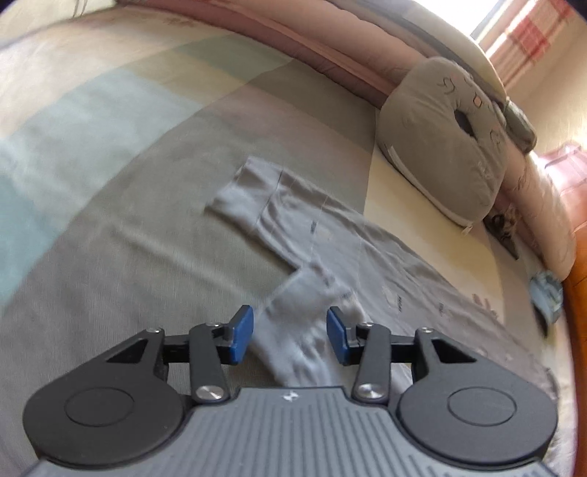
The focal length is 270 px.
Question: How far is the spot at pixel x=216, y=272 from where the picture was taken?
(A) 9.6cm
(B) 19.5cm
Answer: (B)

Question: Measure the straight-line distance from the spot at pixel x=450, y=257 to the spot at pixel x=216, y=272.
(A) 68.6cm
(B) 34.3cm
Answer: (B)

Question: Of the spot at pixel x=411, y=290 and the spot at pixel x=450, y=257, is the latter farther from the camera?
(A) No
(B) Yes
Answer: (B)

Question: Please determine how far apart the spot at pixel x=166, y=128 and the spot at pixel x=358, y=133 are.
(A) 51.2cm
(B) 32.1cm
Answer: (B)

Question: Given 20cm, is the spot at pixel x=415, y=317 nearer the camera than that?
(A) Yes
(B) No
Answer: (B)

